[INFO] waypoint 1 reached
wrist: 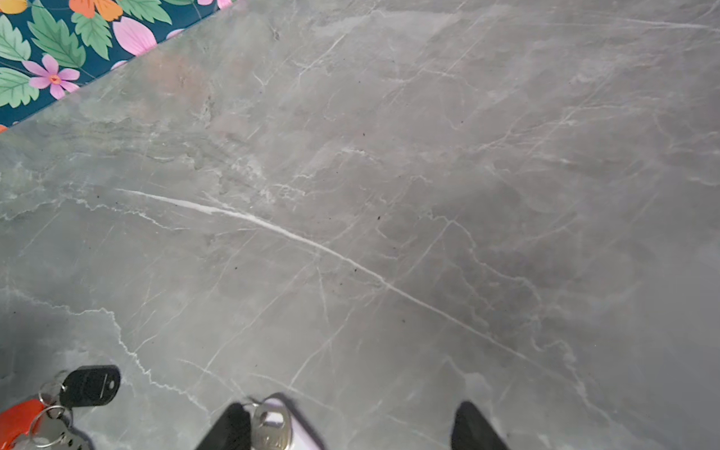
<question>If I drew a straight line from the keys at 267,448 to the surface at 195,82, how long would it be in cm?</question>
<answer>31</answer>
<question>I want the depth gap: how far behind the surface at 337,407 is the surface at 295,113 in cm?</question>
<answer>9</answer>
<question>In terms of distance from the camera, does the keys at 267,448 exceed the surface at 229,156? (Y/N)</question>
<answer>N</answer>
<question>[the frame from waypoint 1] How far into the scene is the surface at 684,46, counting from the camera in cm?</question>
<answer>21</answer>
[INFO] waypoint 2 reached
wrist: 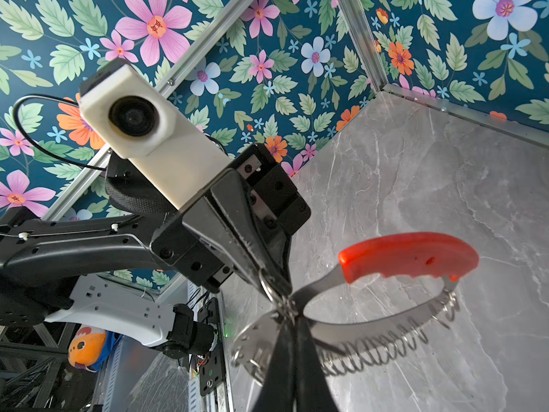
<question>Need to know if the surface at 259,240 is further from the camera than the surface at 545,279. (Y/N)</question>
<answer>N</answer>
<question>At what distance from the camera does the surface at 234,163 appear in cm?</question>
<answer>18</answer>
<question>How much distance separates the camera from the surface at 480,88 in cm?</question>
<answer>41</answer>
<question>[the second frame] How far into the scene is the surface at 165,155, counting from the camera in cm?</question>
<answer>15</answer>
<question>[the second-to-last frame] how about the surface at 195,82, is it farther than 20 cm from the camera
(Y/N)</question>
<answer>Y</answer>
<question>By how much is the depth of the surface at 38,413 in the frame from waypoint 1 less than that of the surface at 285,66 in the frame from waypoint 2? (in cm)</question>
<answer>35</answer>
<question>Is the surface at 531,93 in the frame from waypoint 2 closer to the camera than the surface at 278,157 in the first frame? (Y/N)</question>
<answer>N</answer>
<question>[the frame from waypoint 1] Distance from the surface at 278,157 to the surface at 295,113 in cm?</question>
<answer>4</answer>
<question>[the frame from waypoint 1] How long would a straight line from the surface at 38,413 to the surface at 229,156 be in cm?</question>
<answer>21</answer>
